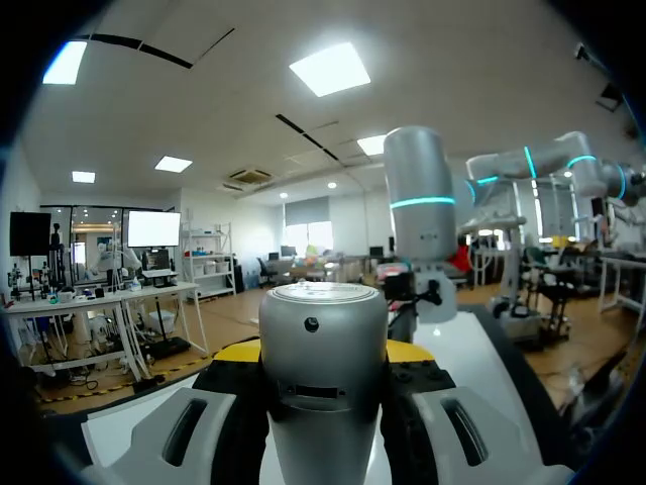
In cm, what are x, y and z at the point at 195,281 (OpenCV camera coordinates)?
(-298.4, 70.8, 412.1)

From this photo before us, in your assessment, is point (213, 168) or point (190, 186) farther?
point (190, 186)

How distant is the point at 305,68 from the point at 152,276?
2316mm

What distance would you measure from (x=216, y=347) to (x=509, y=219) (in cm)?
327.4

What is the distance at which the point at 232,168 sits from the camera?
3546 millimetres

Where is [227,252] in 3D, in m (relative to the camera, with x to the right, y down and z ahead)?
(-2.555, 0.055, 5.036)

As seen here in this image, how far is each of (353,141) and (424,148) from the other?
3.227 m

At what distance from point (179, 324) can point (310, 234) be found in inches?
161.69

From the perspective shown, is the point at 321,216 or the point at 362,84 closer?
the point at 362,84

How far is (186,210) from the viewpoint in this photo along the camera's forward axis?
4.084 m

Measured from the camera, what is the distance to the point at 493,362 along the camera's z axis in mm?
296

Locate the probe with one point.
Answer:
[323,312]

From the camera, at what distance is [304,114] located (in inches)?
87.58

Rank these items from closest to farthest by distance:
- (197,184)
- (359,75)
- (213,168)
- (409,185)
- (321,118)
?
(409,185) < (359,75) < (321,118) < (213,168) < (197,184)

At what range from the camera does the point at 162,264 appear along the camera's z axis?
68.71 inches

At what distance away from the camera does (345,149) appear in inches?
129.67

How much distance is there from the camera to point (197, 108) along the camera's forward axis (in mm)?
1668

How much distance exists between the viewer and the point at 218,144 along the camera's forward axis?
2.612 m
